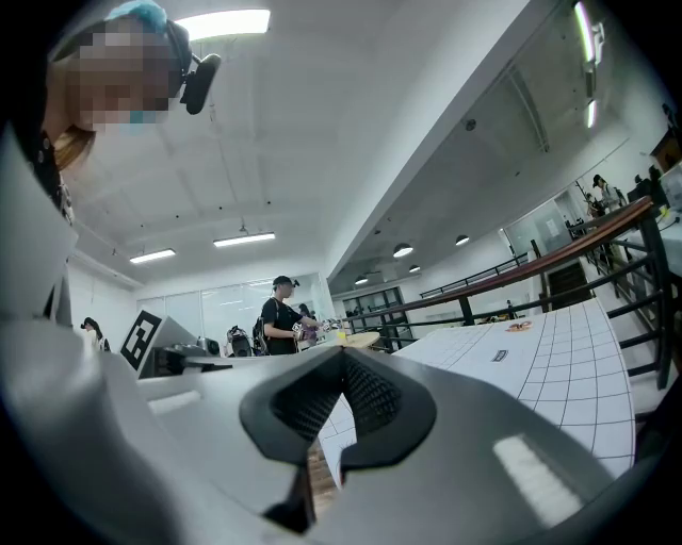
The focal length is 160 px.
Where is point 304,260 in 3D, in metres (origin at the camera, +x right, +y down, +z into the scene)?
(-0.995, -0.228, 4.009)

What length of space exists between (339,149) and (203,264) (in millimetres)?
3965

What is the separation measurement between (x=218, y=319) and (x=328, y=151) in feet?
13.27

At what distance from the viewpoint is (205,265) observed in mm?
3240

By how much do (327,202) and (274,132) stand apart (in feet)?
5.57

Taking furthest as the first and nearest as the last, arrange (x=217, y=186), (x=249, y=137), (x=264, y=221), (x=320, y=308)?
(x=320, y=308), (x=264, y=221), (x=217, y=186), (x=249, y=137)

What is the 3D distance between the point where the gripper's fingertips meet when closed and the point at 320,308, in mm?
3978

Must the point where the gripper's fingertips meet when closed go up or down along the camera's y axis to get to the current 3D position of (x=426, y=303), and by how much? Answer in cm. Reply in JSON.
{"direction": "down", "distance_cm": 25.1}

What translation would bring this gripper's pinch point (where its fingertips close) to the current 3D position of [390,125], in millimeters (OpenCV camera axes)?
(484, -1515, 1162)

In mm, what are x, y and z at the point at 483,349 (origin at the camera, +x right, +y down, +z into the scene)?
(561, 324, 484)

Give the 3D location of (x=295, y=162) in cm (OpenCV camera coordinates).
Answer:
(-74.8, -168.0, 219.8)

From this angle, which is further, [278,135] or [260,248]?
[260,248]

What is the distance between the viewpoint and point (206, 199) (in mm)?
2275

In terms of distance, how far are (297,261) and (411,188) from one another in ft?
10.23

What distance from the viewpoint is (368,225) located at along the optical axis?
2078 millimetres

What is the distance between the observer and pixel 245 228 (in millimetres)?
3272

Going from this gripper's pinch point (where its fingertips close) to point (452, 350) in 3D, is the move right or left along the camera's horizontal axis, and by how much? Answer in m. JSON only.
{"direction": "right", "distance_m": 0.510}

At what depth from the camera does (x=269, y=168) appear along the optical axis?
2177mm

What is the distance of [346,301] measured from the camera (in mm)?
5607

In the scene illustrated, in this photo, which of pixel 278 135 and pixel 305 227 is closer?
pixel 278 135

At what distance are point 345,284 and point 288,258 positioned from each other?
7.824 ft

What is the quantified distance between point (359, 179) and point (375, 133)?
2.061 feet

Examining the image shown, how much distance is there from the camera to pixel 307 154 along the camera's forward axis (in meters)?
2.12

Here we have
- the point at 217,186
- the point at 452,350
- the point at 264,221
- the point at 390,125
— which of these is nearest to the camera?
the point at 452,350

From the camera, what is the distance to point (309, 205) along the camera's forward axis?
316.8cm

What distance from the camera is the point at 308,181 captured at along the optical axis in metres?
2.60

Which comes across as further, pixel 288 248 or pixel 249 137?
pixel 288 248
